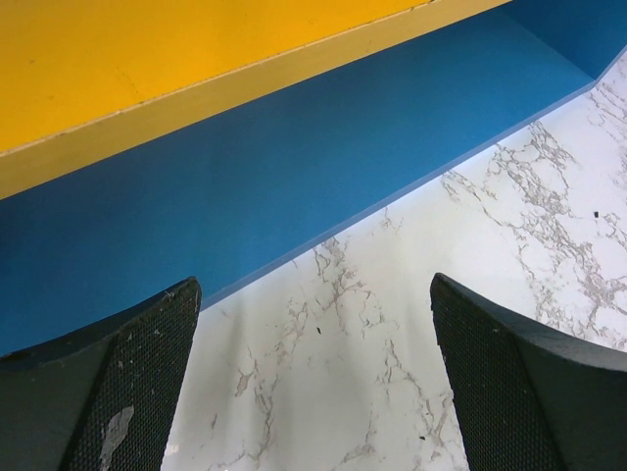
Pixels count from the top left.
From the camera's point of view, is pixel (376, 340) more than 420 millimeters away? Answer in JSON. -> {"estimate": false}
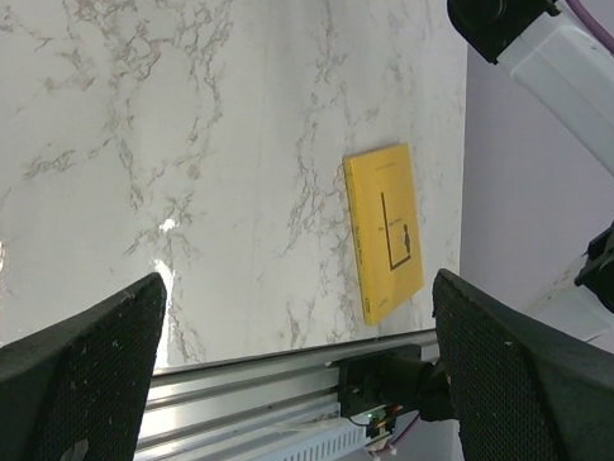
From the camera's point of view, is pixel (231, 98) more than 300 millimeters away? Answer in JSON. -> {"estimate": true}
